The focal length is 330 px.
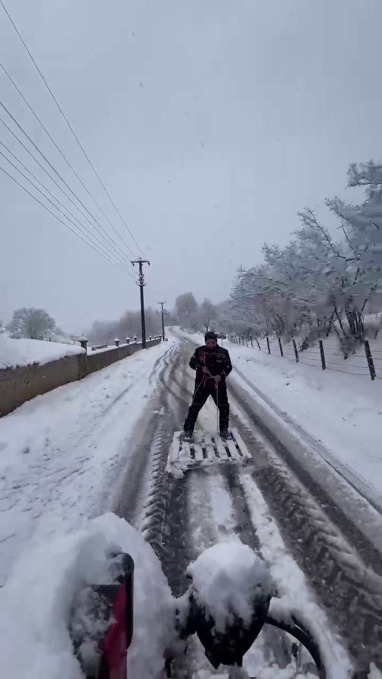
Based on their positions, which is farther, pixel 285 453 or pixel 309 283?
pixel 309 283

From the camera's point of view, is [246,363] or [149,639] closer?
[149,639]

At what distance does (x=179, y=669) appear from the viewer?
1.72m

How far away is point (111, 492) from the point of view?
3.77 m

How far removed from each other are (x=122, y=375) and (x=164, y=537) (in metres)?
11.0

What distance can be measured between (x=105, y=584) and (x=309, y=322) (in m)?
17.0

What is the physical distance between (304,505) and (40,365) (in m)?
7.69

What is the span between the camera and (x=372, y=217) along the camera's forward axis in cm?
1276

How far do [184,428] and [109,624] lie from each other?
4.92 metres

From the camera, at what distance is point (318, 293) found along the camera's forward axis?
1393 centimetres

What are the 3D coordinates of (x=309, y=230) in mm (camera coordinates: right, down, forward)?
(5124, -4732, 14391)

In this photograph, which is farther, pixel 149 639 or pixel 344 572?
pixel 344 572

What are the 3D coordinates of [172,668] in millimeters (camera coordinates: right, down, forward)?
(-95, 1715, 1728)

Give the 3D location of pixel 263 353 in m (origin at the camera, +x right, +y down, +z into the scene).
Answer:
(4.81, 0.93, 22.03)

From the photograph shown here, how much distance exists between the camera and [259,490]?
3.64m

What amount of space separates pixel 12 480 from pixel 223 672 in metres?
3.45

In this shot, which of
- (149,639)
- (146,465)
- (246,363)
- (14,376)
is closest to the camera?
(149,639)

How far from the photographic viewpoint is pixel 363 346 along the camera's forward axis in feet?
42.0

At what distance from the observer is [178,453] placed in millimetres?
4691

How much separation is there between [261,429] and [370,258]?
958cm

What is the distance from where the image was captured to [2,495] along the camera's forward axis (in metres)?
3.82

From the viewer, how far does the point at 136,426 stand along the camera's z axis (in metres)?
6.32

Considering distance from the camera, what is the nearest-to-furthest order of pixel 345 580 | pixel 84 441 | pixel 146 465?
1. pixel 345 580
2. pixel 146 465
3. pixel 84 441
